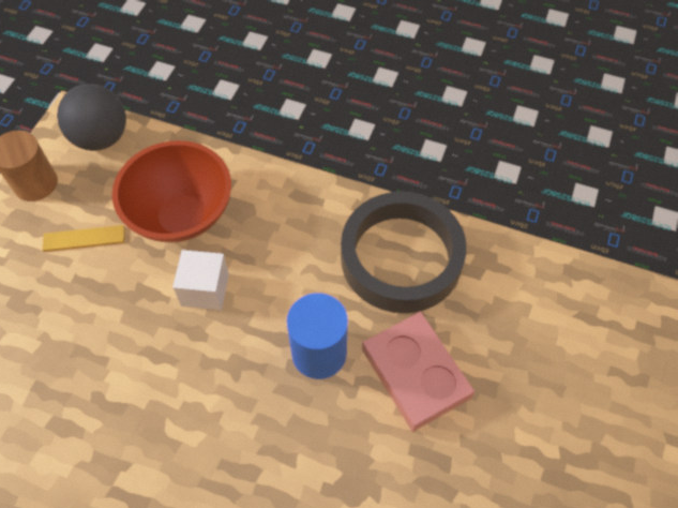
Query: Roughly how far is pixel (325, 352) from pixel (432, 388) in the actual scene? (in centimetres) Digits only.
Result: 8.7
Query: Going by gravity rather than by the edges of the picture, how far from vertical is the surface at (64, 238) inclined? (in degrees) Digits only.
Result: 90
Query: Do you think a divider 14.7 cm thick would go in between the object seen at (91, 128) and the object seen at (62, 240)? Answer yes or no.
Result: No
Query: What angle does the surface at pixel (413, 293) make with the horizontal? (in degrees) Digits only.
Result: 1
